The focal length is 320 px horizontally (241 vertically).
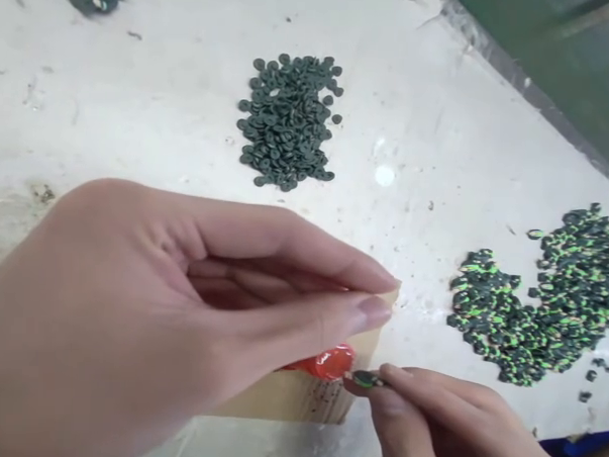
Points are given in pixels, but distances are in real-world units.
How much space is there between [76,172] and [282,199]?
0.351ft

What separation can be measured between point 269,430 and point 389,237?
18.0 cm

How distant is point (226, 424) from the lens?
149 mm

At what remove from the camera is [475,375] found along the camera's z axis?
0.31 meters

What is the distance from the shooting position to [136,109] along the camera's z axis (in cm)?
13.3

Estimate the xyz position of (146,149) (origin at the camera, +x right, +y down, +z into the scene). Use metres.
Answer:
(-0.068, -0.047, 0.134)

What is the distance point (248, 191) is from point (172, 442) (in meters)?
0.17

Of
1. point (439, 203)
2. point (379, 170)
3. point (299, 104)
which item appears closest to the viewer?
point (299, 104)

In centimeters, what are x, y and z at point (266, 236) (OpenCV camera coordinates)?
(-0.9, 0.3, 7.5)

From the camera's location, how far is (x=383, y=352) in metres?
0.23

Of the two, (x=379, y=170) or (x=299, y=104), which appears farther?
(x=379, y=170)

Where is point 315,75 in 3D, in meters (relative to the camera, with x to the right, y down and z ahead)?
(0.003, -0.111, 0.203)

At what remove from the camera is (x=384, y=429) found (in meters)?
0.14

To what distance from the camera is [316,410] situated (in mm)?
187

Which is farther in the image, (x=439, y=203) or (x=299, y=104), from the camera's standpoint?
(x=439, y=203)

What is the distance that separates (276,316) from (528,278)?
0.39m

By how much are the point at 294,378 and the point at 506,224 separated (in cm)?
28.1

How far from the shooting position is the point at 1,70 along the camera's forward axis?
0.10 m

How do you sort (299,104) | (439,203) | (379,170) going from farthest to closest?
(439,203), (379,170), (299,104)

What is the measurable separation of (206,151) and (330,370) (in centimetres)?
15.4

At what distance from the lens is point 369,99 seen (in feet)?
0.78

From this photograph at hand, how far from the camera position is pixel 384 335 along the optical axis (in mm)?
234
